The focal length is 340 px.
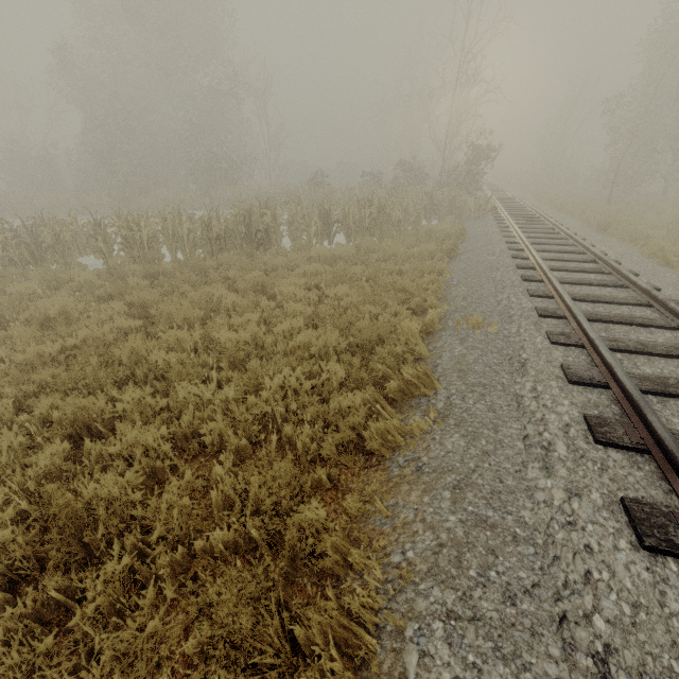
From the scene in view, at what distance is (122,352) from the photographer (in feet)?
16.9

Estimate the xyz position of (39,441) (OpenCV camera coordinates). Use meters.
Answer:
(-3.48, 1.19, 3.95)

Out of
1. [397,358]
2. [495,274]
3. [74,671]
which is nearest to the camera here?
[74,671]

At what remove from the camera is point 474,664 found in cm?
192

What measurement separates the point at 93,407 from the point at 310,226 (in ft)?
32.6

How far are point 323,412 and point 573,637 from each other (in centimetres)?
283

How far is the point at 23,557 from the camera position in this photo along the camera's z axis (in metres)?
2.88

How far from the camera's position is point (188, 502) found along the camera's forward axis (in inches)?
113

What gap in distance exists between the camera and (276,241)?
13008 mm

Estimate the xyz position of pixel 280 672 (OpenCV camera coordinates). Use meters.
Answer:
(-0.37, 2.08, 2.12)

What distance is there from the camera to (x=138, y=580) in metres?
2.83

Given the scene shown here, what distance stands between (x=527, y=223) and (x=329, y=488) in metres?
14.7

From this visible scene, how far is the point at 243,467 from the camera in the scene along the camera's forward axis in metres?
3.76

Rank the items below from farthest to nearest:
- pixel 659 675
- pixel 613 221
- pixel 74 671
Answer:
pixel 613 221
pixel 74 671
pixel 659 675

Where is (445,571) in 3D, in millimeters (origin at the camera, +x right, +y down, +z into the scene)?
(738, 1620, 2373)

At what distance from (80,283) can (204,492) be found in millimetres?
8394

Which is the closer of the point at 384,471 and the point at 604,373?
the point at 384,471

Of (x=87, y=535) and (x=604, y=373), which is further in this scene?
(x=604, y=373)

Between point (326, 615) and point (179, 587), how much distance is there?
1466mm

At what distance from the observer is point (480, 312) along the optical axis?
21.1 ft

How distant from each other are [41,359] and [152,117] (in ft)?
111

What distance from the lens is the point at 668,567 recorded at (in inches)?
87.6

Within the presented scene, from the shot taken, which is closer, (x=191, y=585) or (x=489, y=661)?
(x=489, y=661)
